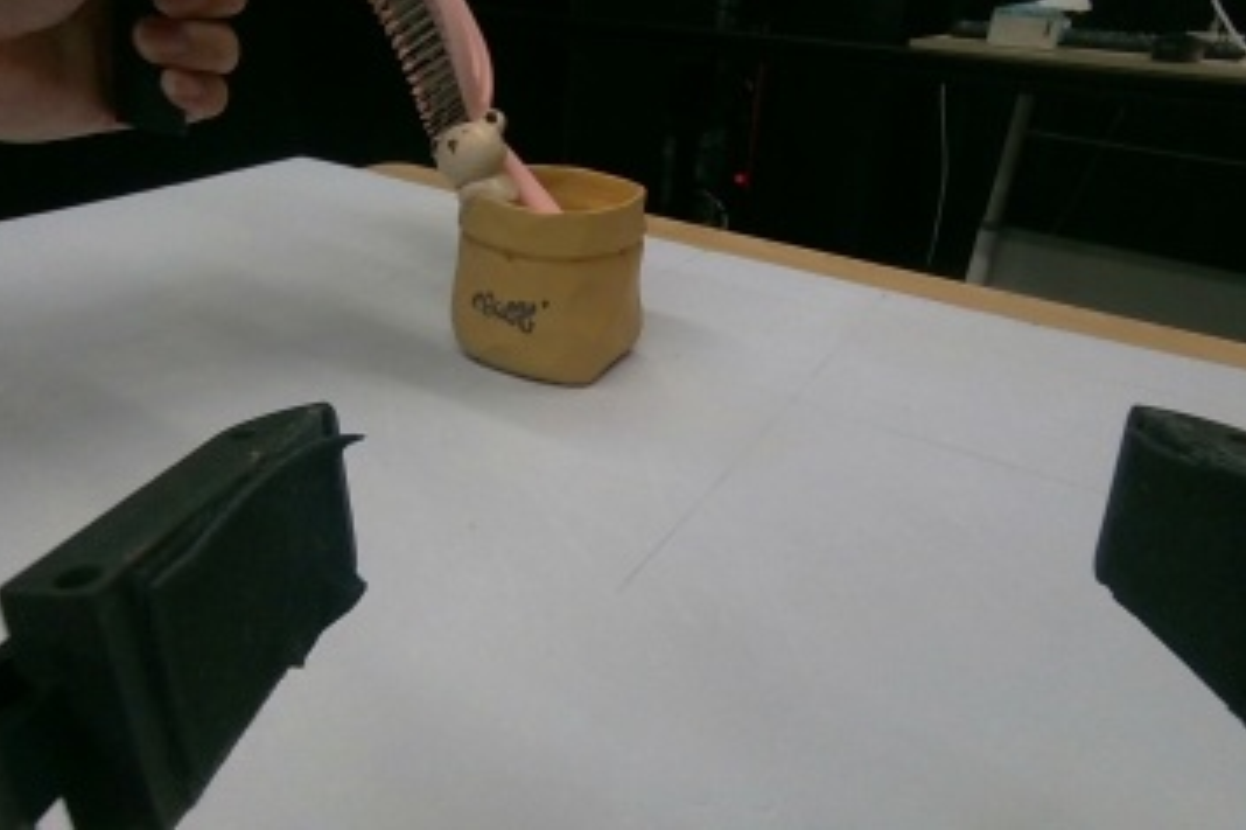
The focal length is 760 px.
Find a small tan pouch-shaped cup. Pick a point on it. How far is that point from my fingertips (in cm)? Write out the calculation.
Where the fingertips would meet: pixel (719, 468), depth ~ 11.2 cm
Small tan pouch-shaped cup: pixel (544, 299), depth ~ 30.4 cm
Ahead = object depth - fingertip depth = 30.4 - 11.2 = 19.2 cm
Right of the fingertips ~ -5.5 cm
Down from the fingertips ~ -5.3 cm
Total distance = sqrt(ahead**2 + right**2 + down**2) = sqrt(19.2**2 + (-5.5)**2 + (-5.3)**2) = 20.7 cm
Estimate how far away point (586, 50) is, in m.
1.49
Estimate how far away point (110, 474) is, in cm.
26.1
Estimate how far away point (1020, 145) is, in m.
1.50
